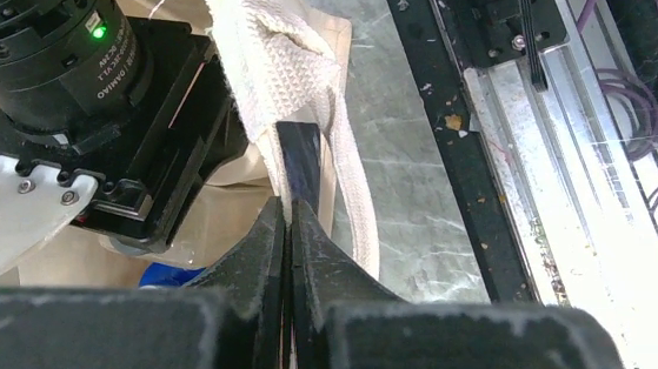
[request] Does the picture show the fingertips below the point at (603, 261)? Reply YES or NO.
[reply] NO
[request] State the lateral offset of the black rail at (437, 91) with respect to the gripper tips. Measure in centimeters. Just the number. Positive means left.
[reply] -11.8
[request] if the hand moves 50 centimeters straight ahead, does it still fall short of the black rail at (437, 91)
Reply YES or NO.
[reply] NO
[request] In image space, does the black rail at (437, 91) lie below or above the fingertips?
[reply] above
